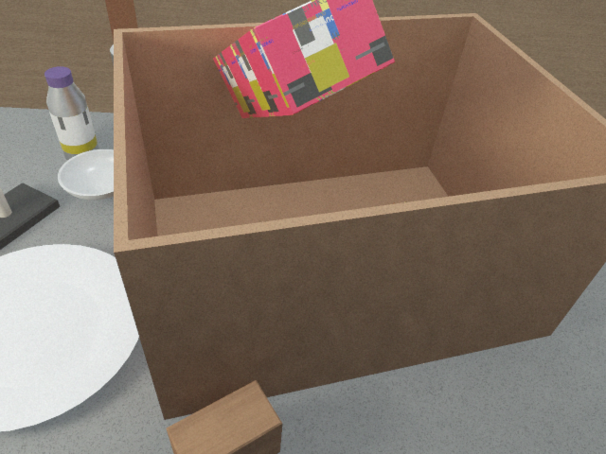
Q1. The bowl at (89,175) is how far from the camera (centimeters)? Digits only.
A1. 65.8

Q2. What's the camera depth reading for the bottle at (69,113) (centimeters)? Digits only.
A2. 62.9

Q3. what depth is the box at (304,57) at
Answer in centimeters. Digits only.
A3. 36.2

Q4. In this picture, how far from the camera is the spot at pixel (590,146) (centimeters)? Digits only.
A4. 43.5

